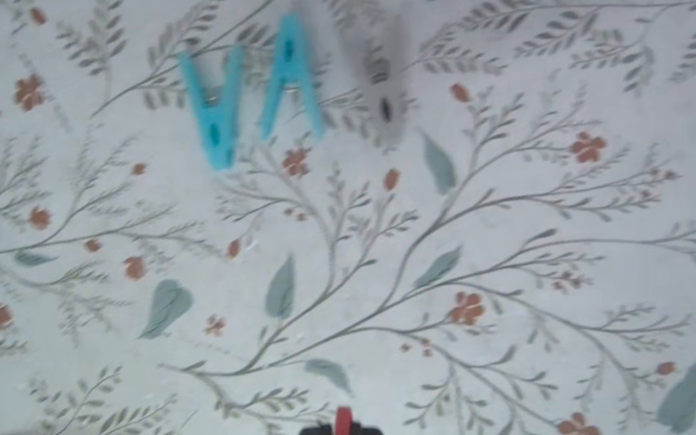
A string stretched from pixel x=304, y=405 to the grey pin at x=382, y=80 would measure 6.2 inches.
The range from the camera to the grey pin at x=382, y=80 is 9.0 inches.
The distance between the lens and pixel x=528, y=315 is 9.2 inches.
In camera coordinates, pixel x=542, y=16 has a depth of 8.8 inches.
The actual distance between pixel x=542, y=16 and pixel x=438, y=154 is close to 3.1 inches.
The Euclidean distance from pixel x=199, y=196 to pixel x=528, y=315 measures 6.8 inches.
